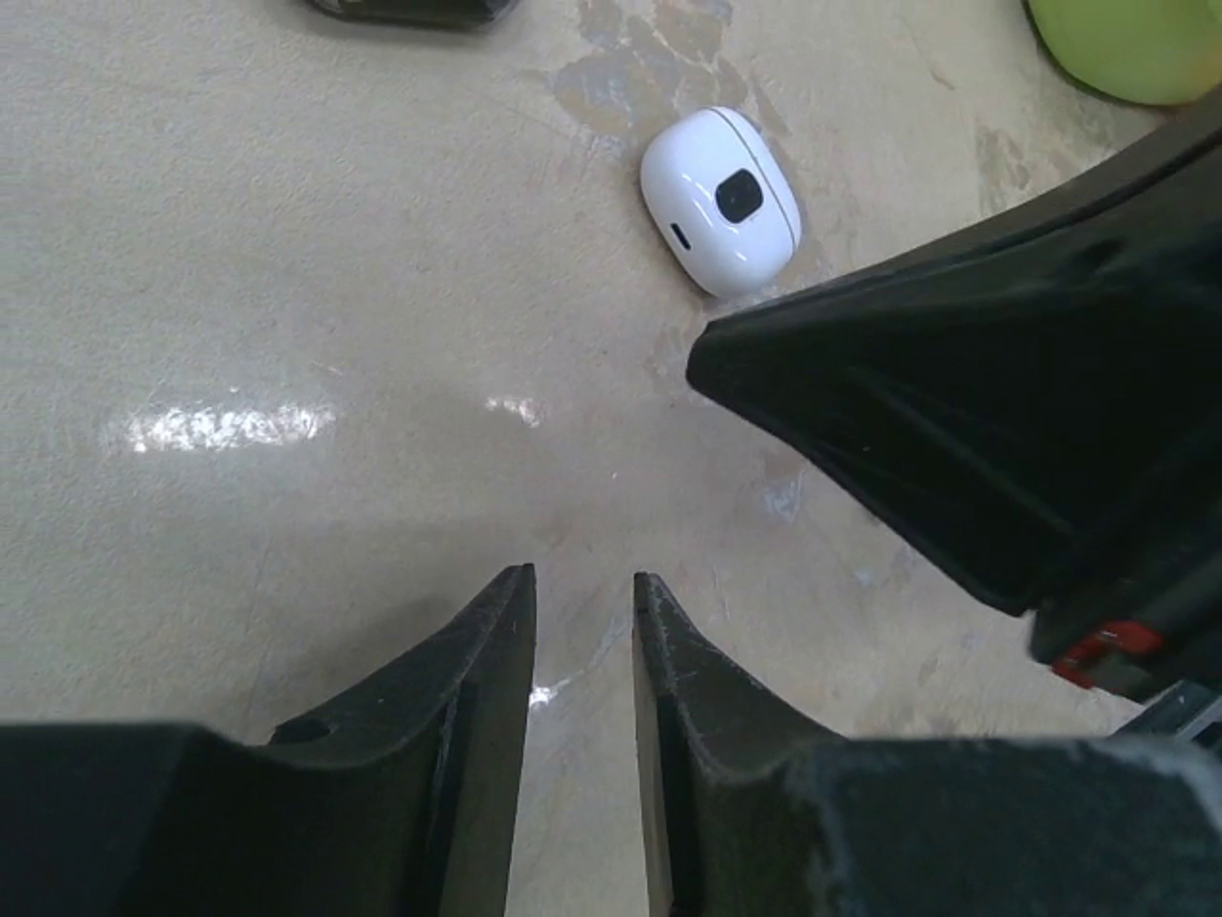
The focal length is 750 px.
The white charging case at (732, 249) width? 4.1 cm.
